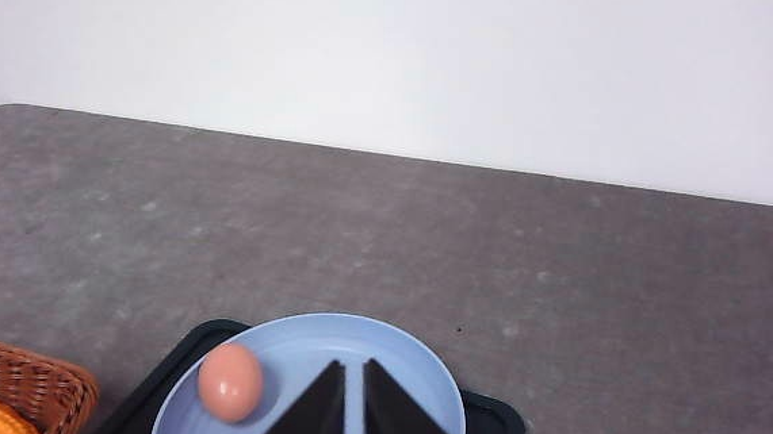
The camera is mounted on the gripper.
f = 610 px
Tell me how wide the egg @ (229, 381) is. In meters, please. About 0.043 meters.
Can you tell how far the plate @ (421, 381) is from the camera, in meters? About 0.430 meters.
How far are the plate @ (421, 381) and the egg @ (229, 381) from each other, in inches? About 5.2 inches.
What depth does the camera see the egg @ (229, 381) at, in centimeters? About 40.9 centimeters.
